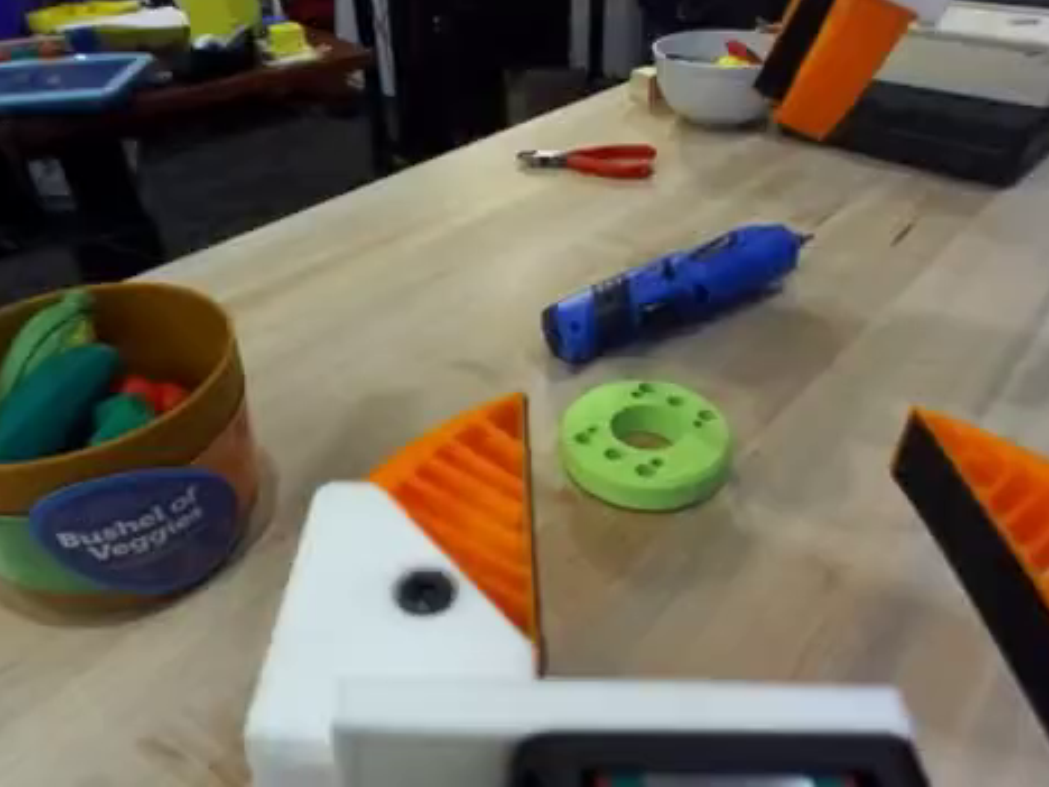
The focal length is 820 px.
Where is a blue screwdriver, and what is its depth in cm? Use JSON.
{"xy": [678, 294], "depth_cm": 52.4}
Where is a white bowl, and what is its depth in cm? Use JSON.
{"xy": [725, 79], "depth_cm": 80.7}
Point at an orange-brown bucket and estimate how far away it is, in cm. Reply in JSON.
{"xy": [70, 465], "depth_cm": 30.1}
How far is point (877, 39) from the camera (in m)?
0.27
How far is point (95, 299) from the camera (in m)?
0.40
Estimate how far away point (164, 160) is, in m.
3.41
